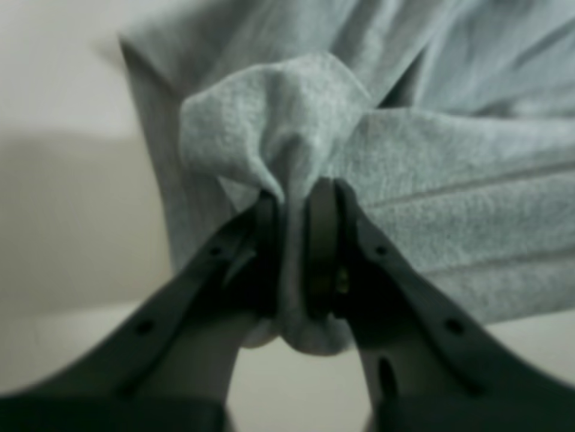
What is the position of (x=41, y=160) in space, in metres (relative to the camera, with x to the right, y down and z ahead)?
(-0.121, -0.027, 0.165)

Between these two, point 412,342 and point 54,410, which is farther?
point 412,342

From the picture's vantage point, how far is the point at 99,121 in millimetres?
166

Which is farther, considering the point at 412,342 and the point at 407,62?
the point at 407,62

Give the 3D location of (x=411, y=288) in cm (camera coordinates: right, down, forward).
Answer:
(2.7, 1.6, 7.0)

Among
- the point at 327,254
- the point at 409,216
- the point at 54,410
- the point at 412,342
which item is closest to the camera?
the point at 54,410

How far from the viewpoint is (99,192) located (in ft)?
0.539

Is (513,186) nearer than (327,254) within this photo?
No

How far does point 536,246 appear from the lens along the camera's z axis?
0.471 feet

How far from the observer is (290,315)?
0.335 ft

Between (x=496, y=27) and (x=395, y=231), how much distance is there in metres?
0.110

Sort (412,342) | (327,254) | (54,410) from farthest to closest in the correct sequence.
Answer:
(327,254) > (412,342) > (54,410)

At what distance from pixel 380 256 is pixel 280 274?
34mm

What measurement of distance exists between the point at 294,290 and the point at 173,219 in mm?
78

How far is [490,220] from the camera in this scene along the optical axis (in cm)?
13.9

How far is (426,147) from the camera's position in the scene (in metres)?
0.139

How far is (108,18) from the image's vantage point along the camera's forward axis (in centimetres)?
16.8

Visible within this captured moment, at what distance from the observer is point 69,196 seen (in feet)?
0.539

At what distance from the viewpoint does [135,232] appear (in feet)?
0.537

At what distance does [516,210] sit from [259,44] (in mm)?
135

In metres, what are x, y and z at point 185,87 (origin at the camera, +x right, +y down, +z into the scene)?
(-0.045, -0.057, 0.148)

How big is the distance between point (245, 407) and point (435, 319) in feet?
0.444

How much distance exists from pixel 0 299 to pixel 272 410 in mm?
144
